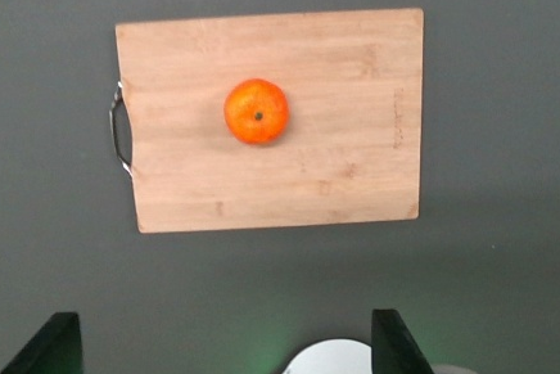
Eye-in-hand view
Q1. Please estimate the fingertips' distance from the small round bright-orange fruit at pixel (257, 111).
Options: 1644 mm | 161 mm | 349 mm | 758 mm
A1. 349 mm

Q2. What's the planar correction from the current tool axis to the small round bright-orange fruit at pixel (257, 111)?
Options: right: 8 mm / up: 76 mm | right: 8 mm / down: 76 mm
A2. right: 8 mm / up: 76 mm

